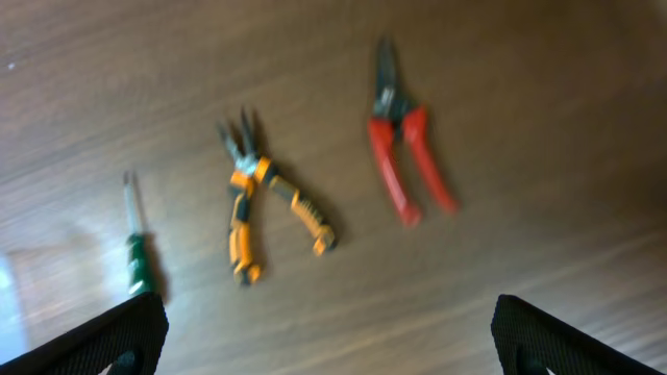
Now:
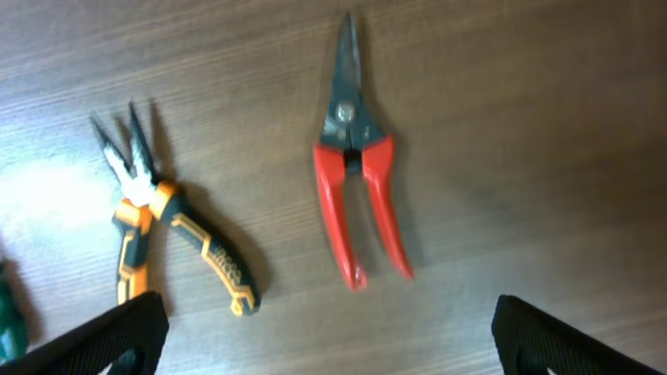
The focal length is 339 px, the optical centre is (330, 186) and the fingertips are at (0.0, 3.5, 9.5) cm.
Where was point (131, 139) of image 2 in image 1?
[241, 131]
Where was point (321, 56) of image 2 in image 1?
[366, 69]
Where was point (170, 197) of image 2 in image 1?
[268, 165]
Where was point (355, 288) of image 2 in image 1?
[409, 224]
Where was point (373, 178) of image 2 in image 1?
[413, 135]
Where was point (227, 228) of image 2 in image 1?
[309, 192]
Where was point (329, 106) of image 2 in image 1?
[377, 93]
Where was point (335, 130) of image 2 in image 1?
[381, 109]
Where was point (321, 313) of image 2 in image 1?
[384, 252]
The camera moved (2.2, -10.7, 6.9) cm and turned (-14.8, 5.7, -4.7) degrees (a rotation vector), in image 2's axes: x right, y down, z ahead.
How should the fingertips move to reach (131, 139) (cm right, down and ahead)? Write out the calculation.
Same point in image 1: (241, 131)
Lens distortion: small
With the camera's turn undone = (241, 131) rotated by (14.8, -5.7, 4.7) degrees = (204, 22)
Shift in y = 22 - 139 = -117 px
Pixels from centre = 22 - 186 = -164 px
Depth = (focal length · move down - pixels from centre · move ahead) / shift = (339 · (-10.7) - (-164) · 6.9) / (-117) = (-3627.3 - (-1131.6)) / (-117) = -2495.7 / (-117) = 21.3 cm
Right of the camera = (x - centre x) · depth / focal length = (131 - 330) · 21.3 / 339 = -12.5 cm
Down from the camera = (y - centre y) · depth / focal length = (139 - 186) · 21.3 / 339 = -3.0 cm
Offset = (right, down, depth) - fingertips = (-12.5, -3.0, 21.3) - (0.0, 3.5, 9.5) = (-12.5, -6.5, 11.8) cm
Between the fingers? no
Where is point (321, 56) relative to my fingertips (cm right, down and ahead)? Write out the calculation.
Same point in image 1: (366, 69)
Lens distortion: small
With the camera's turn undone = (366, 69) rotated by (14.8, -5.7, 4.7) degrees = (349, -37)
Shift in y = -37 - 56 = -93 px
Pixels from centre = -37 - 186 = -223 px
Depth = (focal length · move down - pixels from centre · move ahead) / shift = (339 · (-10.7) - (-223) · 6.9) / (-93) = (-3627.3 - (-1538.7)) / (-93) = -2088.6 / (-93) = 22.5 cm
Right of the camera = (x - centre x) · depth / focal length = (321 - 330) · 22.5 / 339 = -0.6 cm
Down from the camera = (y - centre y) · depth / focal length = (56 - 186) · 22.5 / 339 = -8.6 cm
Offset = (right, down, depth) - fingertips = (-0.6, -8.6, 22.5) - (0.0, 3.5, 9.5) = (-0.6, -12.1, 13.0) cm
Between the fingers? no
